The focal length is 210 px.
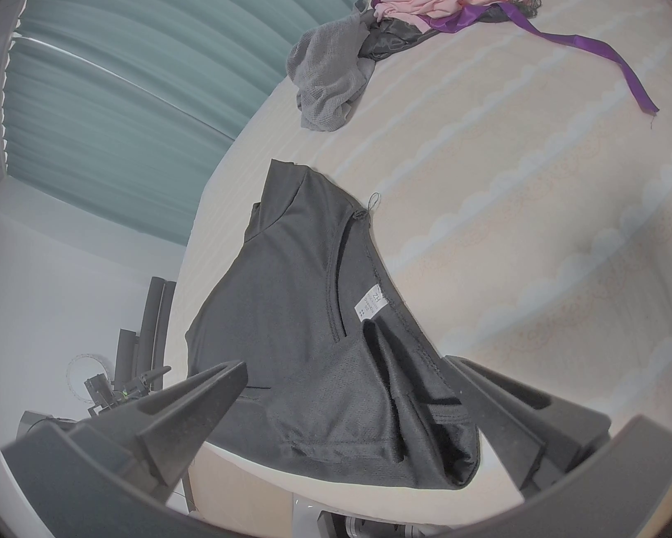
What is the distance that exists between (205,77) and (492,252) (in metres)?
1.813

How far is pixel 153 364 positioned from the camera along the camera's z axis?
157.0cm

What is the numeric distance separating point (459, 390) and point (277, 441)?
8.97 inches

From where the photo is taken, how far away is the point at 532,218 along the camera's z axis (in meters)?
0.106

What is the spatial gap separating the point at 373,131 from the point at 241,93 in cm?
153.7

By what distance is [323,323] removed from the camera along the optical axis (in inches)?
8.14

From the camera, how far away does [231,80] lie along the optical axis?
103.4 cm

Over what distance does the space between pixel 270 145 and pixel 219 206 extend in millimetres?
369

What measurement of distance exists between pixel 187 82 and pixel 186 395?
1860 mm

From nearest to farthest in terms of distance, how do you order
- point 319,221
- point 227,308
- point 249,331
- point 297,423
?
1. point 297,423
2. point 319,221
3. point 249,331
4. point 227,308

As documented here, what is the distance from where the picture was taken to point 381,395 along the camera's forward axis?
0.146 m

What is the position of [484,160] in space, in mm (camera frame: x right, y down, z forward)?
(118, -85, 136)

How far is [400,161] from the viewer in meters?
0.196

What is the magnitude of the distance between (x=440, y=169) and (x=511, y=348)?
0.148m

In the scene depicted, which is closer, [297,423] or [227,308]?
[297,423]

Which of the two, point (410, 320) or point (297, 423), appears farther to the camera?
point (297, 423)

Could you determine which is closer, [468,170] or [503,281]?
[503,281]

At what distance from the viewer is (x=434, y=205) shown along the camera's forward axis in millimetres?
160

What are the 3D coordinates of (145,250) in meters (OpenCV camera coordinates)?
(-2.227, -0.182, 1.983)

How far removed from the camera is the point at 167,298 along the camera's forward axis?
76.89 inches

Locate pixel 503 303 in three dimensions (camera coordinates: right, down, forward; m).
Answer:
(0.103, 0.023, 0.111)

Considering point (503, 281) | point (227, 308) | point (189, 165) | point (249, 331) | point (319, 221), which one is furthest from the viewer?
point (189, 165)

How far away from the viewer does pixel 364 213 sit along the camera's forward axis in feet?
0.666
